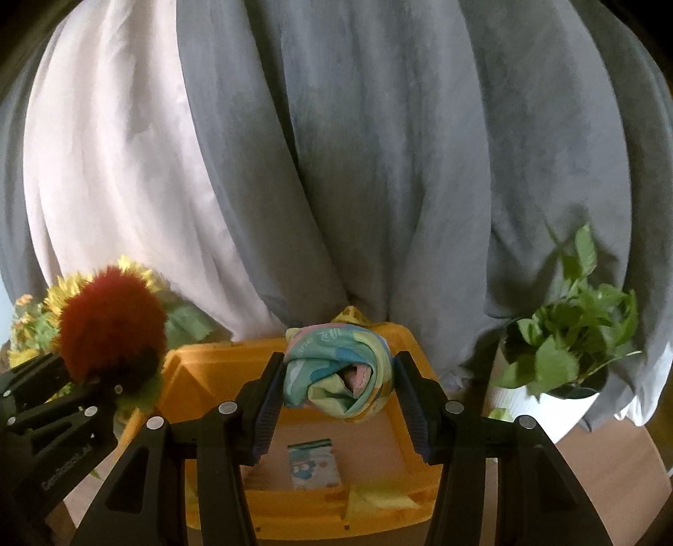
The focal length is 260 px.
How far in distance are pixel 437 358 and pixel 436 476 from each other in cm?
20.2

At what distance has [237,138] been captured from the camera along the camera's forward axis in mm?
201

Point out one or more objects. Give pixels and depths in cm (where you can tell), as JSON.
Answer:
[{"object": "small printed packet", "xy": [313, 464], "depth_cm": 23.0}, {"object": "rolled pastel cloth", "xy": [337, 370], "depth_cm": 9.4}, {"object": "orange bin", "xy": [210, 370], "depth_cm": 27.3}, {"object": "potted plant", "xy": [568, 349]}]

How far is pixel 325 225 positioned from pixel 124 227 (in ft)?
0.969

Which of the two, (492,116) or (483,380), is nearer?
(492,116)

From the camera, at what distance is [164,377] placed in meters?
0.227

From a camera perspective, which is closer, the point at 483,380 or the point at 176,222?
the point at 176,222

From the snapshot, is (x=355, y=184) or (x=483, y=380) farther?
(x=483, y=380)

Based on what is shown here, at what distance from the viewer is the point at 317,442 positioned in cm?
25.9

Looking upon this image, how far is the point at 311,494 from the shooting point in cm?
12.3

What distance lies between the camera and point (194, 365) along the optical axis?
26.8cm

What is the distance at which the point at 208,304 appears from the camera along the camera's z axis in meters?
0.312

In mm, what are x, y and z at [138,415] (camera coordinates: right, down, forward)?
(-191, 120, 167)

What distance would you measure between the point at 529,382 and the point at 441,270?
0.134 meters

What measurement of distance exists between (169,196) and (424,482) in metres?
0.377

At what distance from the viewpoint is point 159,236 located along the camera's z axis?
0.837 ft

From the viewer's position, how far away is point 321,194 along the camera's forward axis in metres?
0.242

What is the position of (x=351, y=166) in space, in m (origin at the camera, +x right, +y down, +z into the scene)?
(0.012, -0.119, 0.233)
